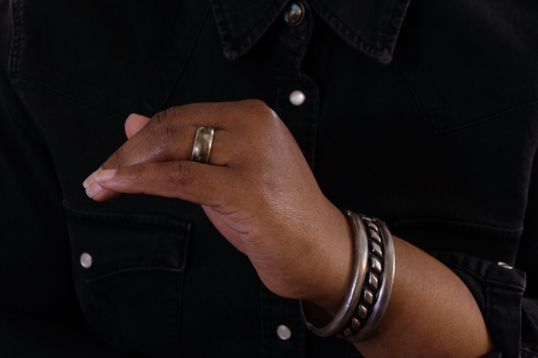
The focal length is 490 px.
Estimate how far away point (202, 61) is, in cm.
34.6
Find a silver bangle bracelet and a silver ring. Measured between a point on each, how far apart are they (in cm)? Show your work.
Silver bangle bracelet: pixel (364, 282), depth ≈ 26.6 cm
Silver ring: pixel (202, 145), depth ≈ 23.7 cm
Difference in the image plane ≈ 11.1 cm
Depth difference = 26.6 - 23.7 = 2.9 cm
Straight-line distance = √(difference in the image plane² + depth difference²) = √(11.1² + 2.9²) = 11.5 cm
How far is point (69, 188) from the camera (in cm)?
35.7
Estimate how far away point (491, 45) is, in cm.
33.0
